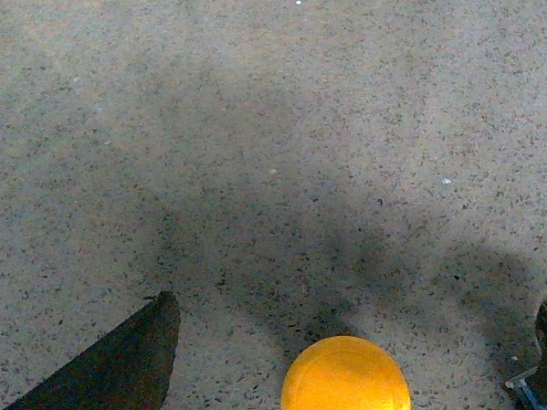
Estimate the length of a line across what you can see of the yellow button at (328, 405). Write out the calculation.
Physical span: about 3.8 cm
Edge pixels: (281, 405), (411, 405)
Apparent span = 411 - 281 = 130 px
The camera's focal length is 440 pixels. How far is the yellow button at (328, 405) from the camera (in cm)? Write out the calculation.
Distance = focal length * physical span / apparent span = 440 * 3.8 / 130 = 12.9 cm
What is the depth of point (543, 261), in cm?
21.8
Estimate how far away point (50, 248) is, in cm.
23.9
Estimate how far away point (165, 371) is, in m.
0.093
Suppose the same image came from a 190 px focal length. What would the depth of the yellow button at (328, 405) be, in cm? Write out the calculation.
Distance = focal length * physical span / apparent span = 190 * 3.8 / 130 = 5.6 cm
